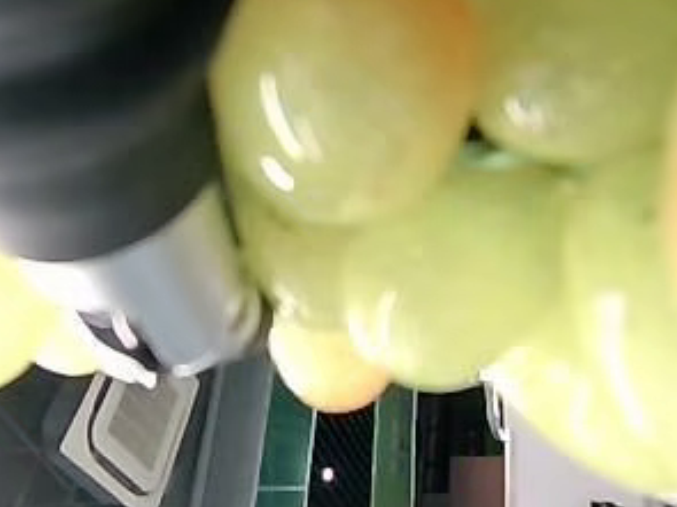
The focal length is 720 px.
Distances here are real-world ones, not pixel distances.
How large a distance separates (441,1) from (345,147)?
0.02 meters

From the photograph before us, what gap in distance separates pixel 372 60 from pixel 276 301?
0.04 meters

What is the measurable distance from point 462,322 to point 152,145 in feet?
0.12

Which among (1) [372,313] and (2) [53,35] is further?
(1) [372,313]

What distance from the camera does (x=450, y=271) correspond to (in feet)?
0.26

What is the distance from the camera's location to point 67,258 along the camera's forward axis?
8.0 cm

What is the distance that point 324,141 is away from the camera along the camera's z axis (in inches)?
2.65

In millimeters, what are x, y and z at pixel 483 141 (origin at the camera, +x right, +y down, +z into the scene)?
(16, -13, 80)

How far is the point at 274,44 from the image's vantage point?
66 mm

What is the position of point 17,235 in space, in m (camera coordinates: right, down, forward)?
(-0.035, -0.002, 0.077)

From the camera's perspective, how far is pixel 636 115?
0.226 feet

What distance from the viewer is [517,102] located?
0.236ft

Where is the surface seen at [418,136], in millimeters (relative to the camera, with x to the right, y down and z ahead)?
(8, -11, 69)

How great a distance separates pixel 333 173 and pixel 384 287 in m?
0.02

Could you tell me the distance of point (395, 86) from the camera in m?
0.07

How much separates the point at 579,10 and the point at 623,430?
43 mm

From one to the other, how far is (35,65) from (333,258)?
0.04m

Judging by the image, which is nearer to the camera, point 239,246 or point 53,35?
point 53,35

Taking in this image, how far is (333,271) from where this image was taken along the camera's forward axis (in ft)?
0.28

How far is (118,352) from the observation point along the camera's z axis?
9.5cm
